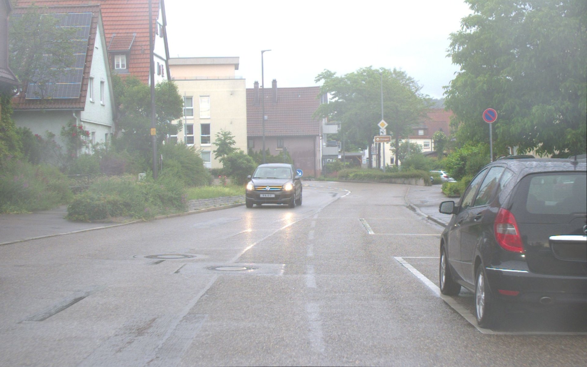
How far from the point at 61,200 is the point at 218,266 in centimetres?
1777

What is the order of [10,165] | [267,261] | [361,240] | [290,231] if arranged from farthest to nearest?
1. [10,165]
2. [290,231]
3. [361,240]
4. [267,261]

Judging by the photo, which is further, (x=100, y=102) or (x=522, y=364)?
(x=100, y=102)

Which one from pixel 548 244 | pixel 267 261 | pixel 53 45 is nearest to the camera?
pixel 548 244

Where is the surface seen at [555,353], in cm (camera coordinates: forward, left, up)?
(907, -229, -150)

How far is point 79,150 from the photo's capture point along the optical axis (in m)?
44.8

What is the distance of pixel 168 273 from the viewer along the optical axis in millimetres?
14300

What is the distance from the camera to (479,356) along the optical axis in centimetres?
844

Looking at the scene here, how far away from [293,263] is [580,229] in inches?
287

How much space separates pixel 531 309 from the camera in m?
9.58

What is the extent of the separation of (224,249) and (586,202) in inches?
399

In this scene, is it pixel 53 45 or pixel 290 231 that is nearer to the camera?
pixel 290 231

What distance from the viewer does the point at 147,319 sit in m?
10.2

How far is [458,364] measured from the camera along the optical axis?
805 centimetres

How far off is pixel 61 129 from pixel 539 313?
3751 cm

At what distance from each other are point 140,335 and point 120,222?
17047 millimetres

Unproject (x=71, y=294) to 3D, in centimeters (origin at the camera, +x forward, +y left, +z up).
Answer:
(1205, 253, -131)

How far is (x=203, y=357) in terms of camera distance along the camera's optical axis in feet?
26.9

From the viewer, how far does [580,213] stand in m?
9.38

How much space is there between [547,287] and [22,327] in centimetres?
474

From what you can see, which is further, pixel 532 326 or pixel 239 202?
pixel 239 202

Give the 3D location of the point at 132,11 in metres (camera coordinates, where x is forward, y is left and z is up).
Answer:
(65.33, 9.90, 10.41)

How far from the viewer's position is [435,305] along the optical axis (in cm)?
1143
